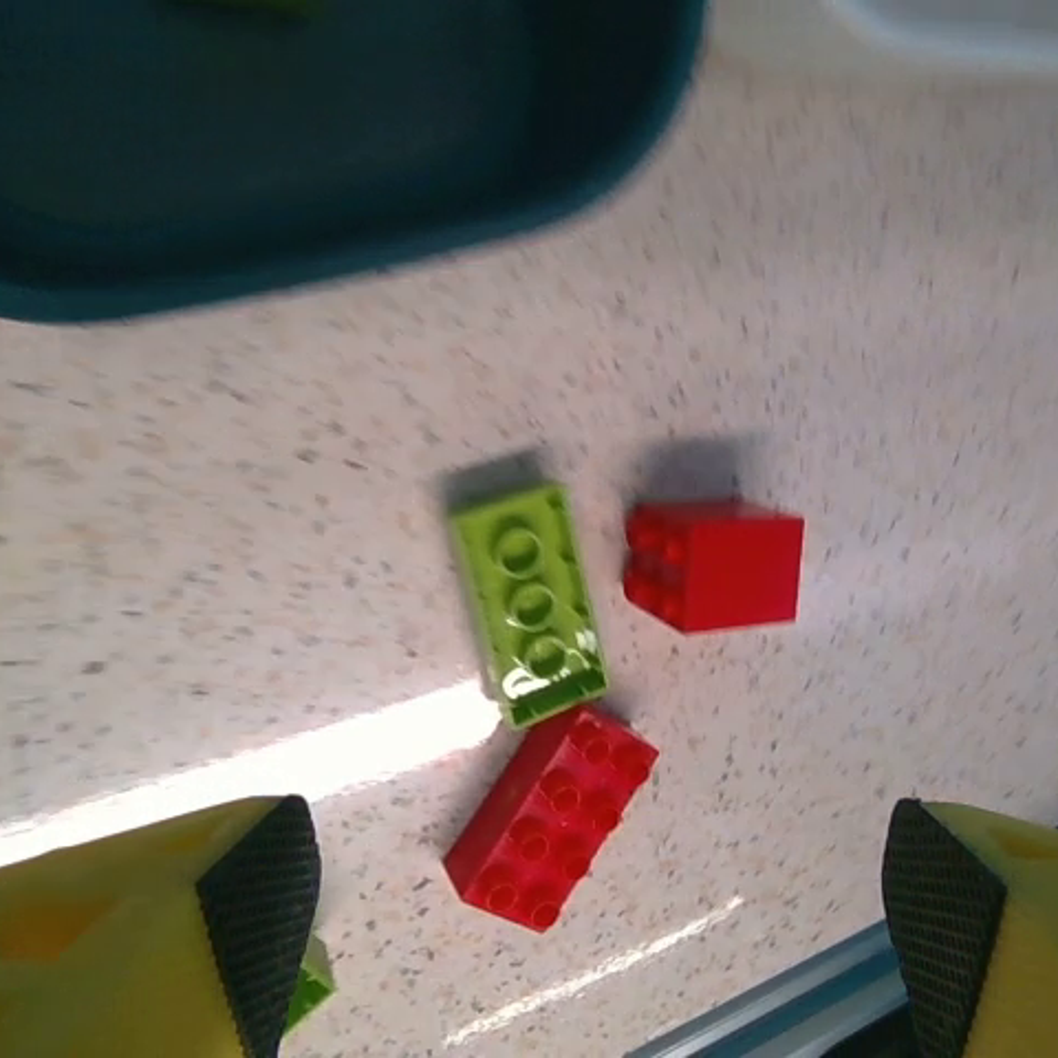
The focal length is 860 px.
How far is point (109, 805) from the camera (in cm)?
21.0
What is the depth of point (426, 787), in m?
0.246
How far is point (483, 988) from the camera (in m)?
0.268
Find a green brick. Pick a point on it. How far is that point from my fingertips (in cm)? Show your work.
Where the fingertips would meet: pixel (600, 842), depth ≈ 9.3 cm
Green brick: pixel (516, 549), depth ≈ 23.3 cm
Forward = object depth - fingertip depth = 23.3 - 9.3 = 14.0 cm
Right of the fingertips ≈ -2.1 cm
Down from the fingertips ≈ -2.8 cm
Straight-line distance = √(forward² + right² + down²) = √(14.0² + (-2.1)² + (-2.8)²) = 14.4 cm
